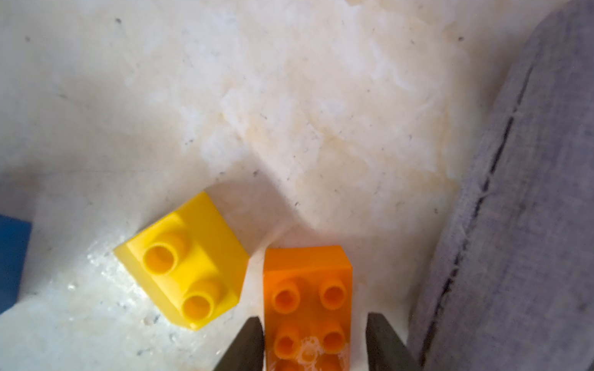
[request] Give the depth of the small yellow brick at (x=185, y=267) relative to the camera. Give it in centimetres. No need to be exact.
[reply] 8 centimetres
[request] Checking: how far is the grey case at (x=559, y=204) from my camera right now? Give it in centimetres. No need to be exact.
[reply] 7 centimetres
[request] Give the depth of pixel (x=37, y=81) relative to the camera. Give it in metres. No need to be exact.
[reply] 0.09 metres
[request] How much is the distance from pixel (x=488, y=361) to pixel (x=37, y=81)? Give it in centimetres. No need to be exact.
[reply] 18 centimetres
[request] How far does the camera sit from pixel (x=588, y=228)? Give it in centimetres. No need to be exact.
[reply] 7 centimetres
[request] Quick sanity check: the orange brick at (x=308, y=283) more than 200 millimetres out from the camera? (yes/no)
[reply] No
